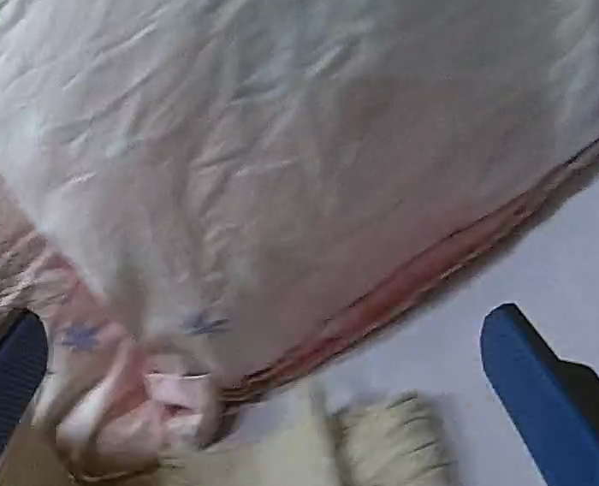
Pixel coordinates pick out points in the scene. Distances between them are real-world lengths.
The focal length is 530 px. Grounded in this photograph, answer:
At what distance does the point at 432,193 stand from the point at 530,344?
0.14m

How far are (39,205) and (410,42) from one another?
0.22 metres

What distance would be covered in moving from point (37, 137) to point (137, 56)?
3.28 inches

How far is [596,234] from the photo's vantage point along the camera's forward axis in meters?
0.20

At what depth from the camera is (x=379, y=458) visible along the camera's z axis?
0.21m

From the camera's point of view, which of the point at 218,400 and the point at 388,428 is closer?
the point at 388,428

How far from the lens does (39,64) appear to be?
217 mm

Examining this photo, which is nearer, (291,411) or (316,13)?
(316,13)

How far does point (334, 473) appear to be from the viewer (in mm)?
218

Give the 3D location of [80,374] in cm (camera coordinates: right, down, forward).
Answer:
(-15.2, 9.7, 34.4)

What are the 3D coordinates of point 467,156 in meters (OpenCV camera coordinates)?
(0.073, -0.036, 0.217)

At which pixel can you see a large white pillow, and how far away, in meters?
(311,20), 0.181 meters

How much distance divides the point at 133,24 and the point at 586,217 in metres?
0.21

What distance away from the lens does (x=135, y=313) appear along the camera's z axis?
29.2cm

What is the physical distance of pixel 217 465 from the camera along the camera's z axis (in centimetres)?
28.8

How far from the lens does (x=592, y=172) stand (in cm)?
21.3

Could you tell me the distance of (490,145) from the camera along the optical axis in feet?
0.70

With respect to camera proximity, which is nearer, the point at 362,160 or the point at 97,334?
the point at 362,160
